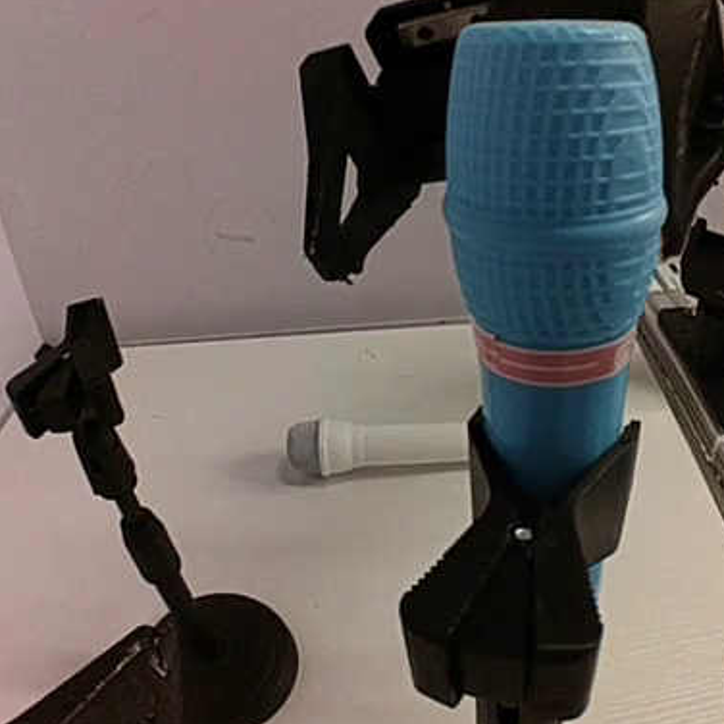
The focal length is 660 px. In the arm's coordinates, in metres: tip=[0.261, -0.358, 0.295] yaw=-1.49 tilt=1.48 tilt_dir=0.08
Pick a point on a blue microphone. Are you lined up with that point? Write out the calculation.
Blue microphone: pixel (555, 135)
Where the gripper would land if lowered straight down: below the image
Error right in the image ≈ 0.022 m
Error up in the image ≈ 0.054 m
Image right, in the arm's axes = (cos(yaw), sin(yaw)) = (cos(-1.49), sin(-1.49)) = (0.081, -0.997)
Image up, in the arm's axes = (-sin(yaw), cos(yaw)) = (0.997, 0.081)
Move = error right * image right + error up * image up = 0.022 * (0.081, -0.997) + 0.054 * (0.997, 0.081) = (0.056, -0.018) m
Goal = tip + move = (0.261, -0.358) + (0.056, -0.018) = (0.317, -0.376) m
Distance to move = sqrt(0.056^2 + (-0.018)^2) = 0.059 m
Lined up (within 0.02 m)? 0.059 >= 0.02, so no
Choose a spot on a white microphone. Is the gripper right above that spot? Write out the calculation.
White microphone: pixel (328, 447)
Where the gripper would land if lowered straight down: below the image
Error right in the image ≈ -0.122 m
Error up in the image ≈ 0.348 m
Image right, in the arm's axes = (cos(yaw), sin(yaw)) = (cos(-1.49), sin(-1.49)) = (0.081, -0.997)
Image up, in the arm's axes = (-sin(yaw), cos(yaw)) = (0.997, 0.081)
Move = error right * image right + error up * image up = -0.122 * (0.081, -0.997) + 0.348 * (0.997, 0.081) = (0.337, 0.150) m
Goal = tip + move = (0.261, -0.358) + (0.337, 0.150) = (0.598, -0.208) m
Distance to move = sqrt(0.337^2 + 0.150^2) = 0.369 m
Lined up (within 0.02 m)? 0.369 >= 0.02, so no
